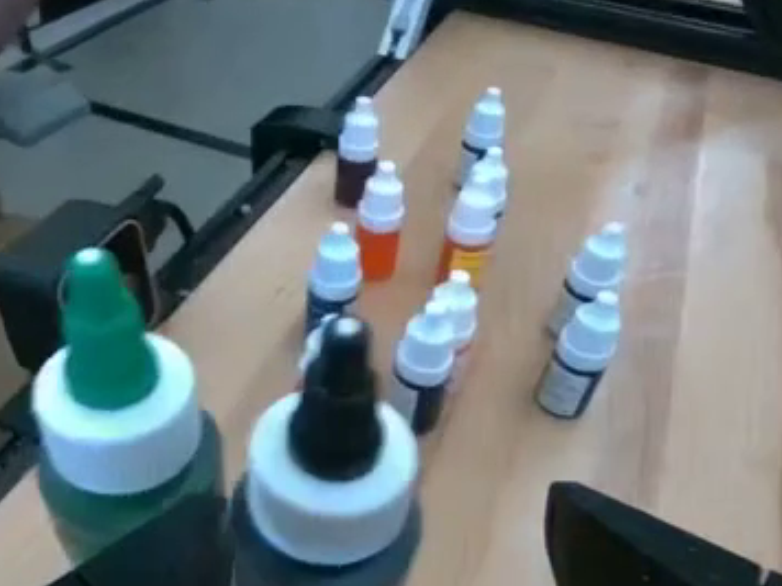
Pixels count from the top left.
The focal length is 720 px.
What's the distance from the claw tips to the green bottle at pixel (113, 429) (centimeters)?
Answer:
It's 4.6 cm.
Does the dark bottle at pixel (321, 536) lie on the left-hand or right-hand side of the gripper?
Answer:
Left.
